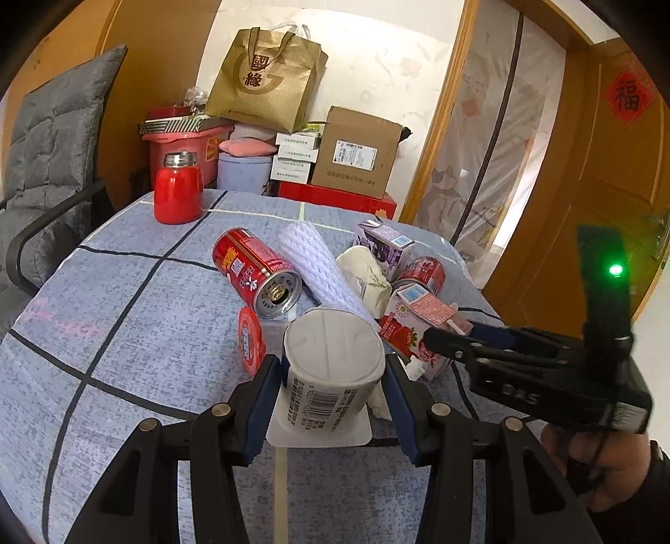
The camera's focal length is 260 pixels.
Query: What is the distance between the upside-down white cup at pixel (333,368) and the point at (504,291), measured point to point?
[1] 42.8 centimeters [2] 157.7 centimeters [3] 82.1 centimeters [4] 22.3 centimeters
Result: 2
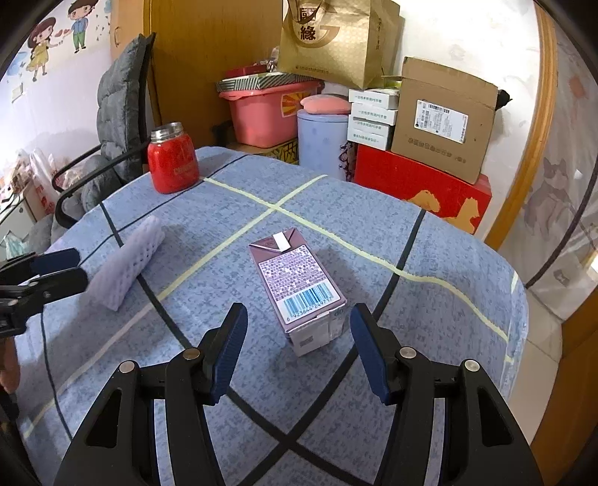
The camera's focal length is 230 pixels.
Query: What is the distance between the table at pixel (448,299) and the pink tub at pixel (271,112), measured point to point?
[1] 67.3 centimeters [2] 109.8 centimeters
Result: 1
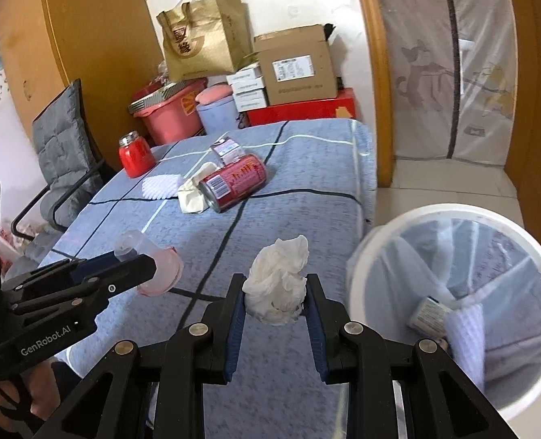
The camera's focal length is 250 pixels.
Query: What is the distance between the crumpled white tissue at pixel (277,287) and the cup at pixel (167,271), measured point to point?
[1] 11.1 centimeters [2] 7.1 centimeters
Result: 1
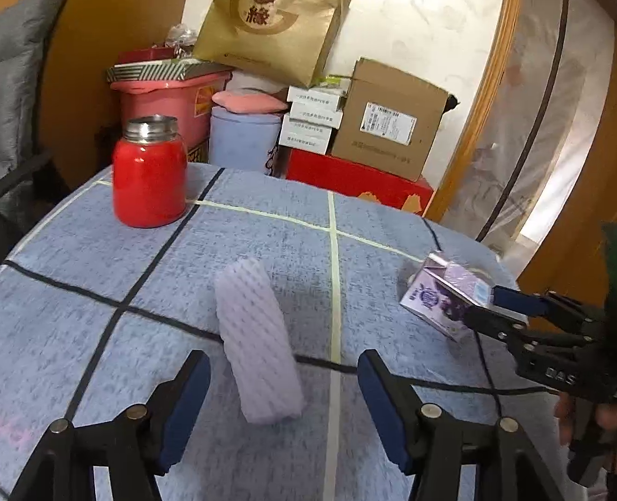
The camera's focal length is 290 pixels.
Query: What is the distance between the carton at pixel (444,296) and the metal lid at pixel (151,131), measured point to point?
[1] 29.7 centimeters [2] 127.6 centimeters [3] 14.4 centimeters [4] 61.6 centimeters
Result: 1
